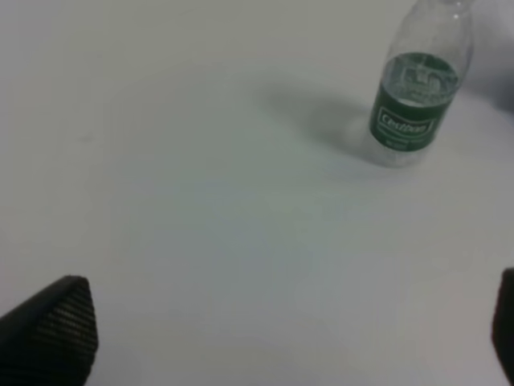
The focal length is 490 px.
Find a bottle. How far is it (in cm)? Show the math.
Location: (430, 52)
Edges: (384, 68), (456, 92)
Span in the image = sqrt((456 - 384)^2 + (92 - 68)^2) = 76 px
Actual span: about 5.4 cm
Depth = focal length * actual span / span in the image = 490 * 5.4 / 76 = 34.8 cm
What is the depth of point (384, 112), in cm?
38.9
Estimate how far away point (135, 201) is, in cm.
39.9
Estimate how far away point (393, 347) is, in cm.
33.0
